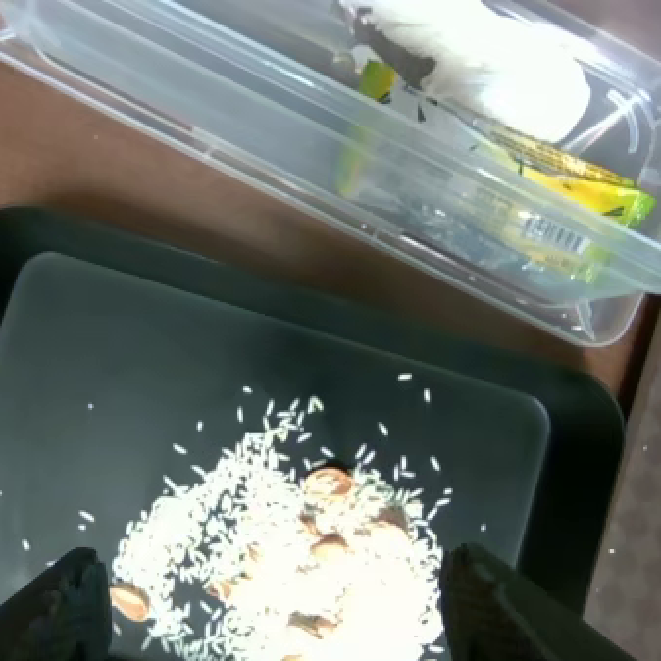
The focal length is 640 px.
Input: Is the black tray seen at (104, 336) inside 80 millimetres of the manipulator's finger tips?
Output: No
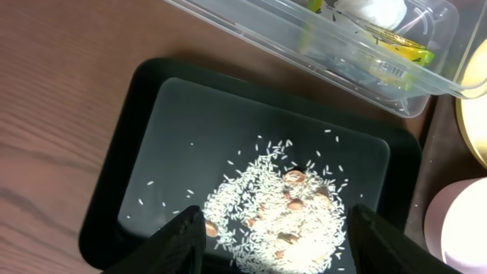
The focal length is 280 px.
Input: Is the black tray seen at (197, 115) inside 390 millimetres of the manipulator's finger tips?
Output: Yes
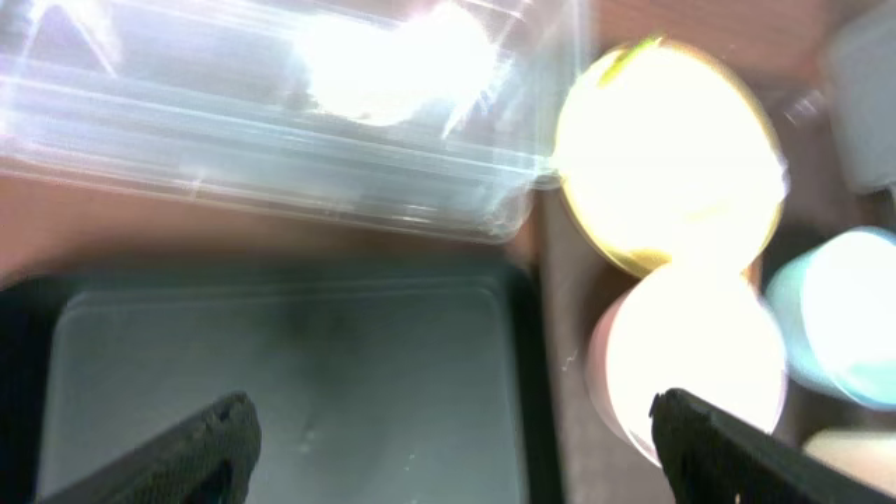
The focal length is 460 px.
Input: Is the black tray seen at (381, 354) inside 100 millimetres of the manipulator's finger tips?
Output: No
